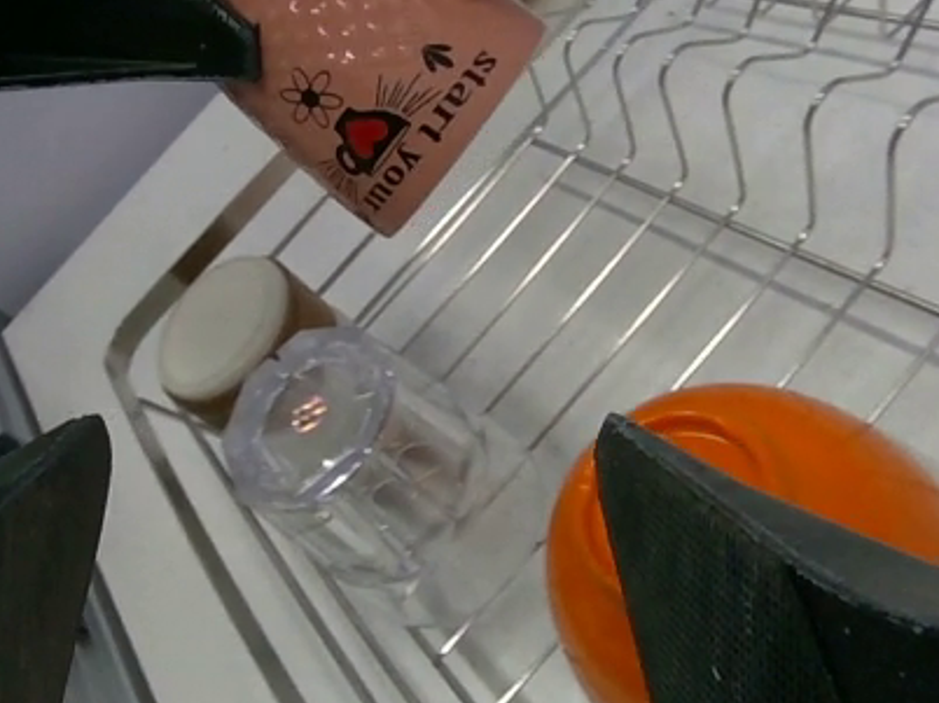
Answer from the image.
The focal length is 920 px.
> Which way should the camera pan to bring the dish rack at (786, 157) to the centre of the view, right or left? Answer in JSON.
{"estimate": "right"}
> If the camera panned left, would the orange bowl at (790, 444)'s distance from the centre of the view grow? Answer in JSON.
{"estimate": "yes"}
